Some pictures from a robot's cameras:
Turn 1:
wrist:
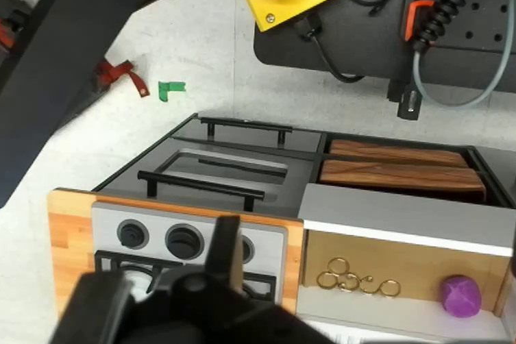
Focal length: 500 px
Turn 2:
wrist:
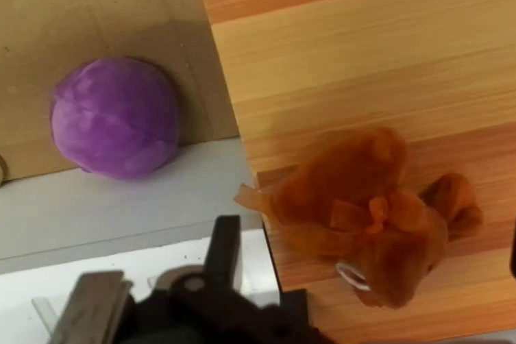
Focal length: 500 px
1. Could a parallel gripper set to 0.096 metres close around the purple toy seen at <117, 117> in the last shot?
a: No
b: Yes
b: Yes
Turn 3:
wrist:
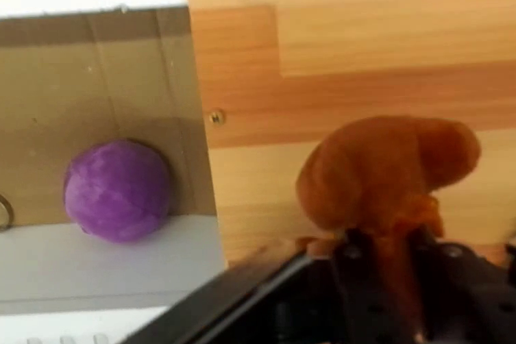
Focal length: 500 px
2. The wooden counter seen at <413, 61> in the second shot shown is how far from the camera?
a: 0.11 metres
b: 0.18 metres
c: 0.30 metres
b: 0.18 metres
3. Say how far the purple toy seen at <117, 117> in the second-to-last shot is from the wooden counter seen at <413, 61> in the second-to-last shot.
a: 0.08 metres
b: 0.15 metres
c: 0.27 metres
b: 0.15 metres
